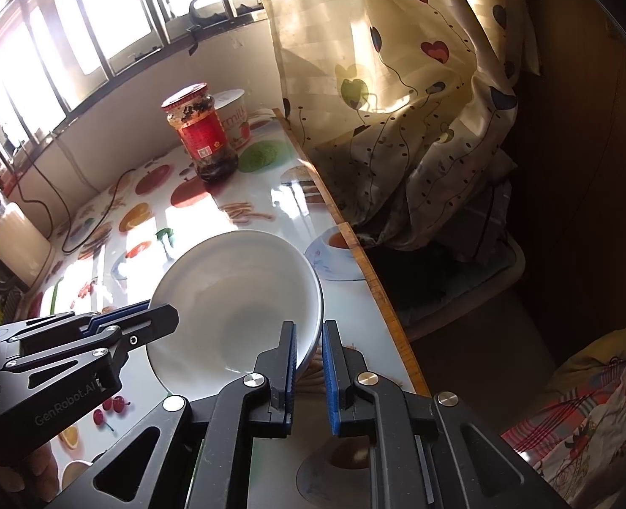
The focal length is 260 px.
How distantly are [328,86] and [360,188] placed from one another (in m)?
0.19

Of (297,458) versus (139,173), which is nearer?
(297,458)

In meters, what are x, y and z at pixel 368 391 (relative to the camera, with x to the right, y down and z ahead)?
(0.018, 0.042, 0.071)

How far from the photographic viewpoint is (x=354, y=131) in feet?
1.31

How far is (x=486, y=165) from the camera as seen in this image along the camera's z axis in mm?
325

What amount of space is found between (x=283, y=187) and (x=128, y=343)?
237 millimetres

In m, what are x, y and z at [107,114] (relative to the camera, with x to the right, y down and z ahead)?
(-0.444, -0.311, 0.371)

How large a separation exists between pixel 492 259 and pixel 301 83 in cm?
56.4

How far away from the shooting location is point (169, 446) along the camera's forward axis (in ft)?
0.14

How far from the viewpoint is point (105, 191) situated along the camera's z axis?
18.24 inches

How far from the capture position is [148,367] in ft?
0.62

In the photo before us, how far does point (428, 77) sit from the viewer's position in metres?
0.31

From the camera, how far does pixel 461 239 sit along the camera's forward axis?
0.48 meters

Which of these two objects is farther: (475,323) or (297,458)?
(475,323)

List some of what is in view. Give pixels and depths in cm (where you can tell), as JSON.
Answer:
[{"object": "white cup", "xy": [233, 115], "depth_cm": 34.6}, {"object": "black cable", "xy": [70, 221]}]

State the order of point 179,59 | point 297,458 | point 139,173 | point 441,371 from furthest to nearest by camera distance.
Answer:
1. point 441,371
2. point 139,173
3. point 179,59
4. point 297,458

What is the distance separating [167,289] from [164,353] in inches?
1.71

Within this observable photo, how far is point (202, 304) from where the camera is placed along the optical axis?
0.17m
